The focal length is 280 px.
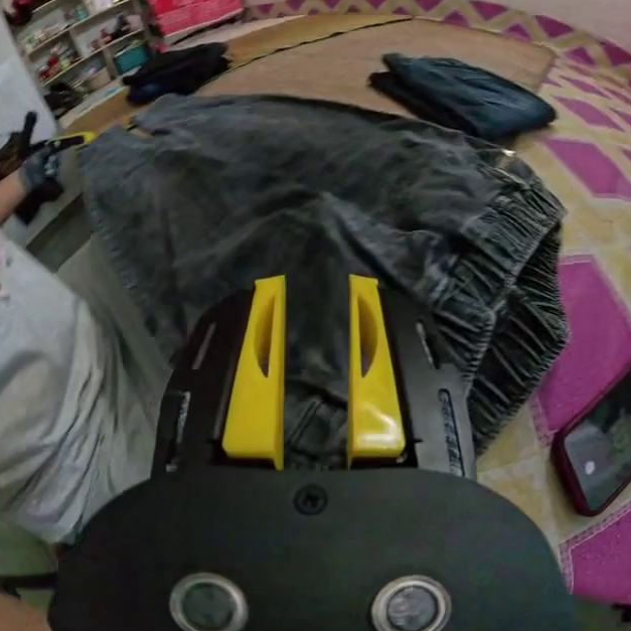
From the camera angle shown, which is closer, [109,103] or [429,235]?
[429,235]

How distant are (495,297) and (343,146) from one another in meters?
0.30

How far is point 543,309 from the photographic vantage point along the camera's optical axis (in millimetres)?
204

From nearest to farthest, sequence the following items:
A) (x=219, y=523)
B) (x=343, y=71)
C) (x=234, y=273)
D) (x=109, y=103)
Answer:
(x=219, y=523), (x=234, y=273), (x=343, y=71), (x=109, y=103)

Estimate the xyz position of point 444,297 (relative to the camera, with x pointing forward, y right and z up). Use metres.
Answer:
(0.219, 0.106, 0.013)

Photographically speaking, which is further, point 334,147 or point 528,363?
point 334,147

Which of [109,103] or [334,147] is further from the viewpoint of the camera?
[109,103]

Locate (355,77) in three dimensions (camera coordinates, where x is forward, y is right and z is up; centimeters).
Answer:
(54.3, 10.2, 58.5)

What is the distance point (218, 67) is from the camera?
707mm

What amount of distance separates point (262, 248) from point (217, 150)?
0.26m

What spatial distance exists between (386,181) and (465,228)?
116mm

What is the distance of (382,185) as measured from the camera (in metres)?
0.30

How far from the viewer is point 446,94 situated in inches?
14.33

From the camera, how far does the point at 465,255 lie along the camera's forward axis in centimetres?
23.0

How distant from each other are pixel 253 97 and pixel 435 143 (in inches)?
18.48

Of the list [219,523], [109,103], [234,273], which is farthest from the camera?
[109,103]

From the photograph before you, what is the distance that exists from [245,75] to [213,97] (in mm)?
195

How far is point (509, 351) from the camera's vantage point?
0.649 feet

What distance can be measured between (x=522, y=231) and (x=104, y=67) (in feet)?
10.80

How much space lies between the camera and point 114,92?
1.09m

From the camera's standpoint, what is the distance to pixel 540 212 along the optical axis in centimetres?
24.0

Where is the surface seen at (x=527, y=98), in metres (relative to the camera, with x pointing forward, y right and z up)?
(0.353, 0.425, 0.411)

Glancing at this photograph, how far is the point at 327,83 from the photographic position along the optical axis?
54.1 centimetres
